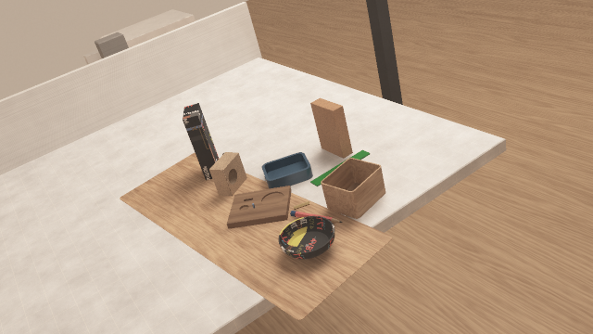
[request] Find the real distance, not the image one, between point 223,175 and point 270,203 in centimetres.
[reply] Approximately 12.0 cm.
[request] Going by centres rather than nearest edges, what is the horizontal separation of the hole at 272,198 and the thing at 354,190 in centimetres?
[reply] Approximately 16.4 cm.
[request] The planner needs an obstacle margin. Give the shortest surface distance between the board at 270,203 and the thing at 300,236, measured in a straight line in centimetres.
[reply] Approximately 5.3 cm.
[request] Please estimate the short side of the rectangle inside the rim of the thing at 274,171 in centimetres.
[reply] Approximately 6.6 cm.
